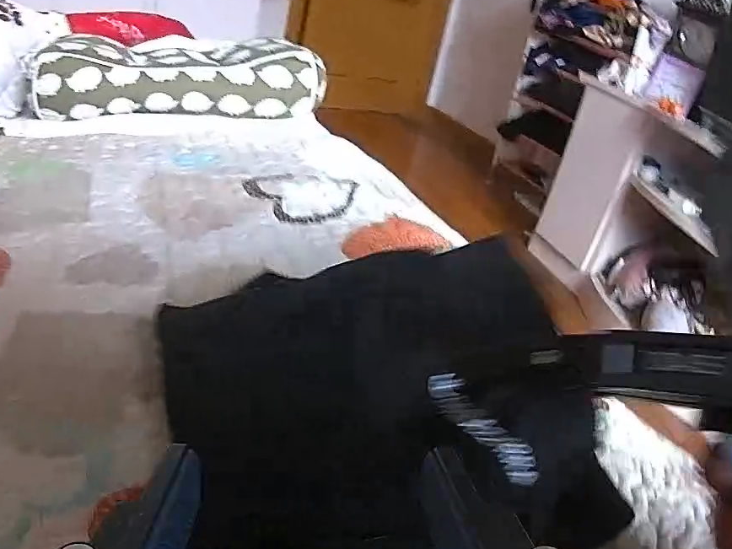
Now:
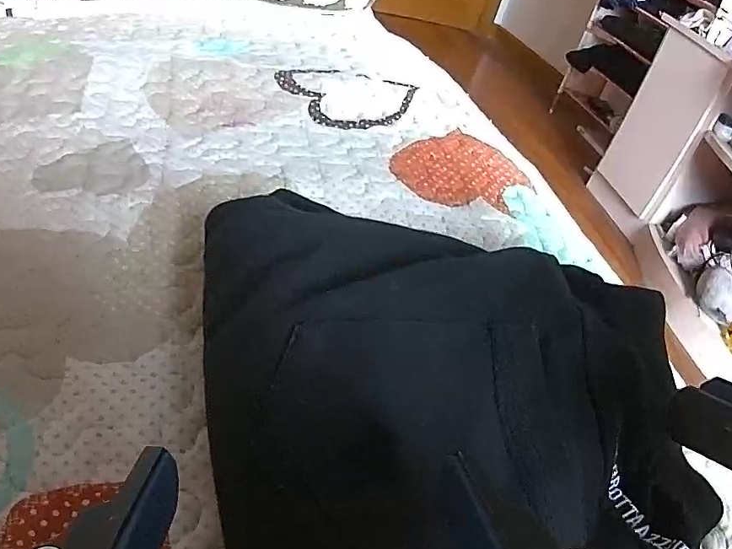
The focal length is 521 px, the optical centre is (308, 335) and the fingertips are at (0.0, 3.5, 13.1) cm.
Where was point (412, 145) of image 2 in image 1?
[359, 231]
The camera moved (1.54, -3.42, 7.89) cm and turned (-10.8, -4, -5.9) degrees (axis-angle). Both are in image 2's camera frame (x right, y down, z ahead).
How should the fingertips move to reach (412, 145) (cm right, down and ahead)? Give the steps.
Match in image 1: (359, 231)
Lens distortion: too large to triangulate
Depth: about 33.0 cm
Right of the camera: about 7.1 cm
Down from the camera: about -12.9 cm
From the fingertips = (right, down, depth) - fingertips = (7.1, -12.9, 33.0) - (0.0, 3.5, 13.1) = (7.1, -16.4, 19.9) cm
If I closed now, would that point be between the fingertips? no
